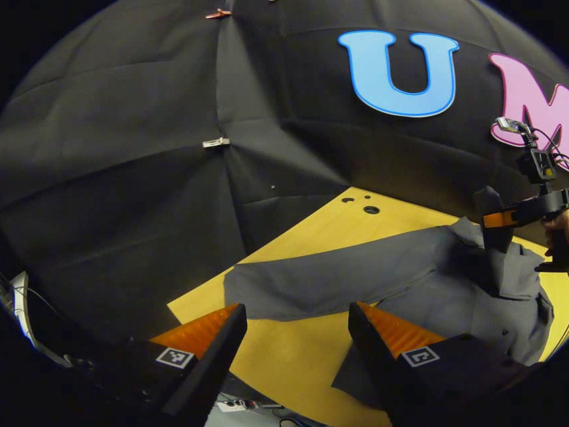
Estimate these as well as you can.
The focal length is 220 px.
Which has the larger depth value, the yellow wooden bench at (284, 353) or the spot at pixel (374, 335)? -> The yellow wooden bench at (284, 353)
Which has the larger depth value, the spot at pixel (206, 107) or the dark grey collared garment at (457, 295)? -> The spot at pixel (206, 107)
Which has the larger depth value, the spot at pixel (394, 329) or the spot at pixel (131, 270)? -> The spot at pixel (131, 270)
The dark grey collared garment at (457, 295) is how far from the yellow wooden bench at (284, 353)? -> 0.349 m
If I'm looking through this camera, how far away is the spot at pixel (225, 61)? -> 0.581 m
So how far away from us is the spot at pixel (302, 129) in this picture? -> 0.722 m
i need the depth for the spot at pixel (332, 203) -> 0.696 m
